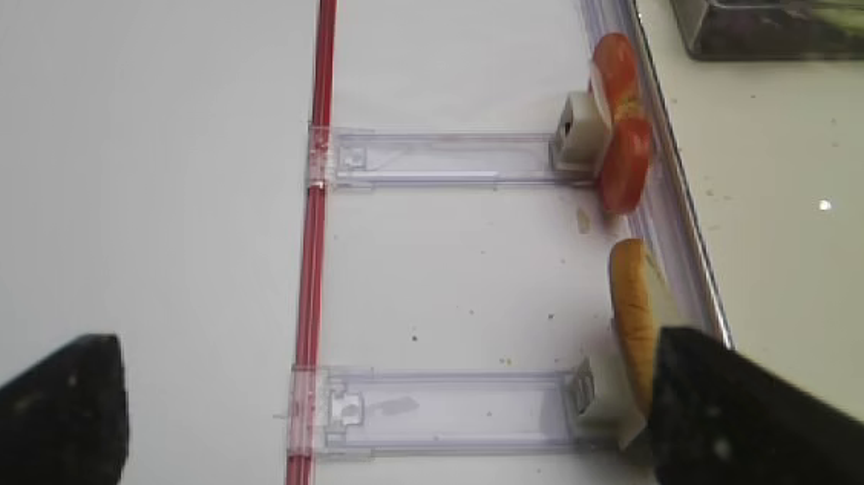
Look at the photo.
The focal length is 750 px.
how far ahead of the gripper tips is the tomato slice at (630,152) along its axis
0.225 metres forward.
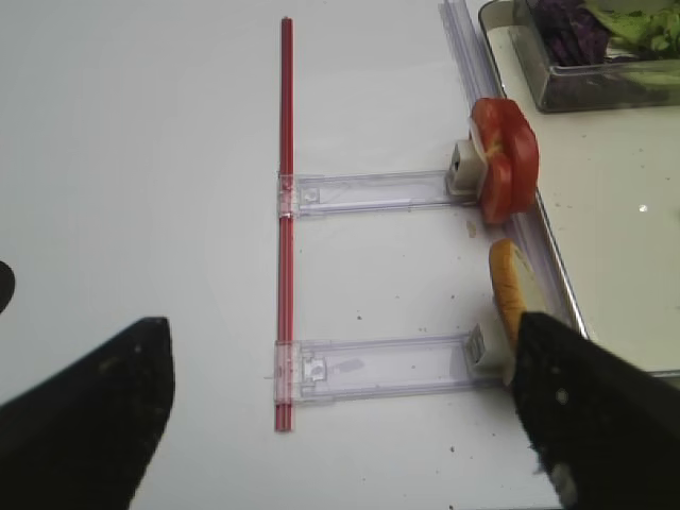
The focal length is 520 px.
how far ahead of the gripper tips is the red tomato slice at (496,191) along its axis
0.230 metres forward.
